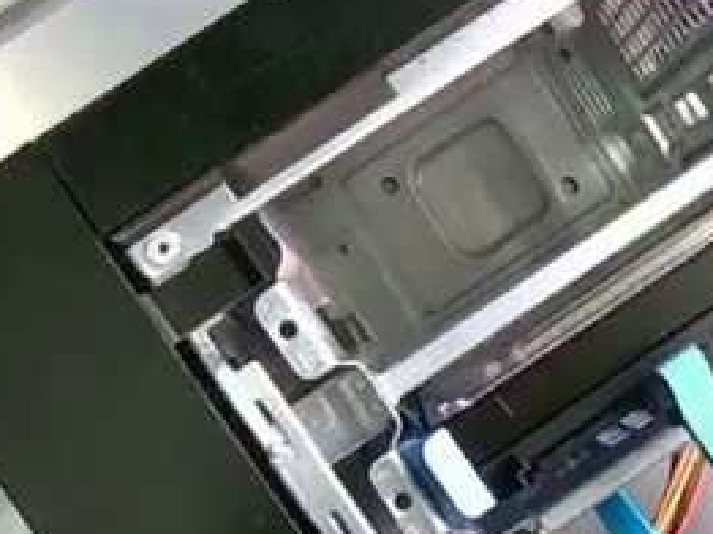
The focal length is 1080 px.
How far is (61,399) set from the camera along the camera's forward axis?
0.577 ft

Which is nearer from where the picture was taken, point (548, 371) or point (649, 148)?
point (548, 371)

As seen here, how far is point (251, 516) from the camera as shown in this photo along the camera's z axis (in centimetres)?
17.4

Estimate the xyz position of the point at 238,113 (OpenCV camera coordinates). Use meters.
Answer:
(-0.018, -0.024, 0.177)

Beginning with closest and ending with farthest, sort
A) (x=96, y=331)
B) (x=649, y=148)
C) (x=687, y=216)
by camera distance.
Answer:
(x=96, y=331) → (x=687, y=216) → (x=649, y=148)

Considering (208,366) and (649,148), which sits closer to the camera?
(208,366)

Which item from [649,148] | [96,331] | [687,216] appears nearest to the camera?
[96,331]

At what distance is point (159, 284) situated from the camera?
181mm

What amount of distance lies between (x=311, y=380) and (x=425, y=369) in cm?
2.0

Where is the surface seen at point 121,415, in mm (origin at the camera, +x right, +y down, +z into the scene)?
(-37, 24, 175)

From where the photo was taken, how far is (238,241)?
179 mm

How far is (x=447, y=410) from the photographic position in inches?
7.68

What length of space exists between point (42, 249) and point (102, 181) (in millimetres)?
14

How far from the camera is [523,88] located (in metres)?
0.348

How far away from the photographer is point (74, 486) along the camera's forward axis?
0.576 feet

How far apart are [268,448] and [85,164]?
0.053 metres

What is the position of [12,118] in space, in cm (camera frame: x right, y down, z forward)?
(-10.7, -4.6, 35.8)

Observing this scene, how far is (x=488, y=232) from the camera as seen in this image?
34.5 cm

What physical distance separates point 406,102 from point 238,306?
0.146 ft

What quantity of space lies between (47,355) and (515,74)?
0.213 metres

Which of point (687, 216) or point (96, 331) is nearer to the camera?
point (96, 331)

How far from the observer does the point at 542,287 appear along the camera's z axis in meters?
0.192
